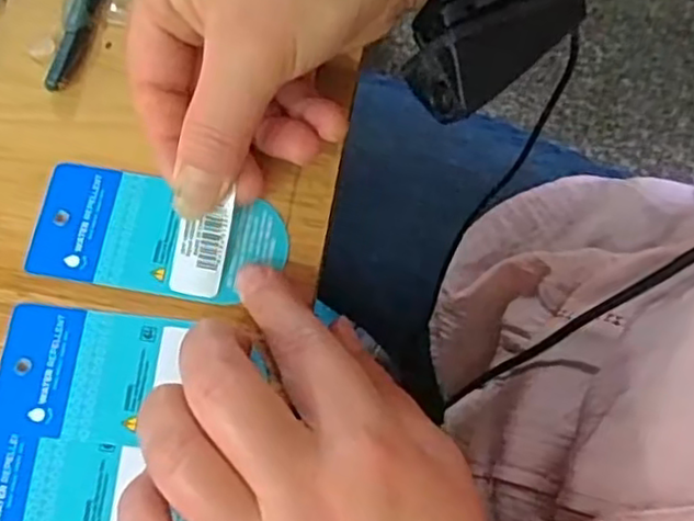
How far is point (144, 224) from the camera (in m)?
0.265
